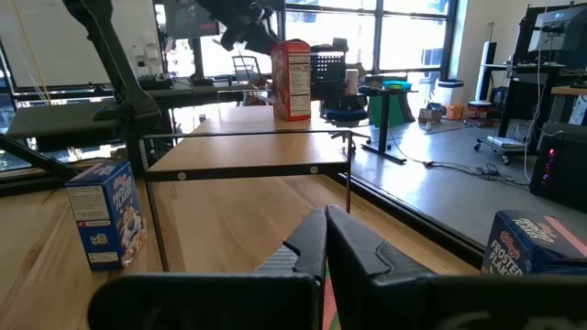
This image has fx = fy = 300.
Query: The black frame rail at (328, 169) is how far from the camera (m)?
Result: Somewhere near 0.294m.
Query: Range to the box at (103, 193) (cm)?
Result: 33.3cm from the camera.
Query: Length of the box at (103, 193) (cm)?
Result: I make the box at (103, 193) about 12.8cm.
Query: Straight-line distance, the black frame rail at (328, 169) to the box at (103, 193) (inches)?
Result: About 10.0in apart.
